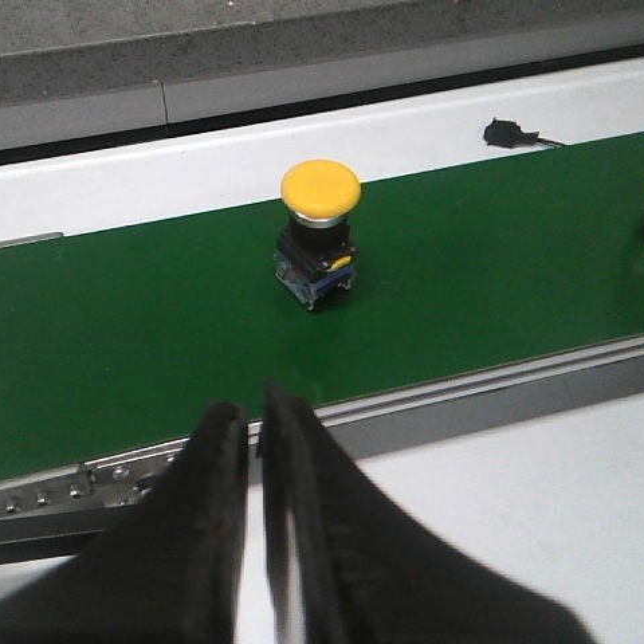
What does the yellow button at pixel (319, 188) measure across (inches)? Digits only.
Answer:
1.4
